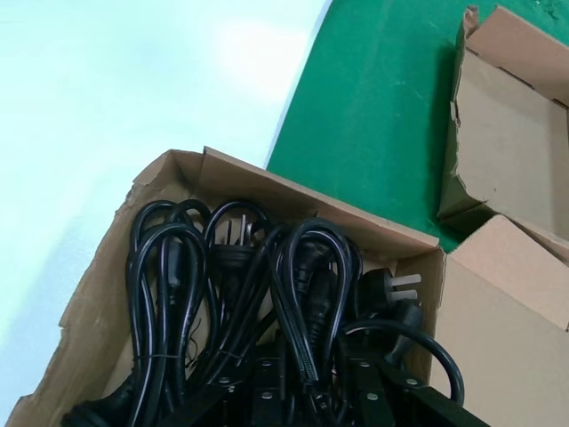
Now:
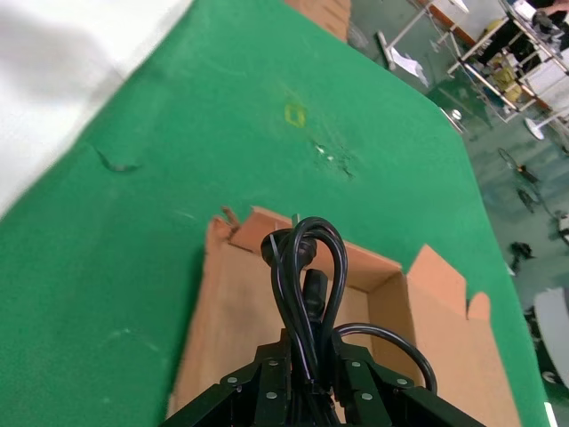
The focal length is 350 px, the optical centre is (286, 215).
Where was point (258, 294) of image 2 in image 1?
[483, 84]
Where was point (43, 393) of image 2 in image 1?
[368, 99]
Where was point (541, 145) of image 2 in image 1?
out of view
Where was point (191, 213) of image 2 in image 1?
[433, 23]
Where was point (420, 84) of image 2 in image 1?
out of view
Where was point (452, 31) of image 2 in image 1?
out of view
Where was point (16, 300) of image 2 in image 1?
[347, 48]
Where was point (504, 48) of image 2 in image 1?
out of view
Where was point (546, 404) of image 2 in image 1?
out of view
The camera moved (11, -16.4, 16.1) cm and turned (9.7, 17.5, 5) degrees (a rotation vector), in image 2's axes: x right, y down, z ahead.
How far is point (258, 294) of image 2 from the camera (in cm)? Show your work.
In image 1: (483, 84)
Lens distortion: small
With the camera's turn undone = (483, 84) rotated by (-9.7, -17.5, -5) degrees = (346, 148)
Disparity in y = 148 - 294 = -146 px
Pixels from centre = 148 - 215 = -67 px
Depth = (focal length × move down - pixels from centre × move ahead) / disparity = (350 × (-16.4) - (-67) × 16.1) / (-146) = (-5740 - (-1078.7)) / (-146) = -4661.3 / (-146) = 31.9 cm
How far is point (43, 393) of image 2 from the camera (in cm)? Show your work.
In image 1: (368, 99)
Lens distortion: small
With the camera's turn undone = (368, 99) rotated by (-9.7, -17.5, -5) degrees = (251, 162)
Disparity in y = 162 - 393 = -231 px
Pixels from centre = 162 - 215 = -53 px
Depth = (focal length × move down - pixels from centre × move ahead) / disparity = (350 × (-16.4) - (-53) × 16.1) / (-231) = (-5740 - (-853.3)) / (-231) = -4886.7 / (-231) = 21.2 cm
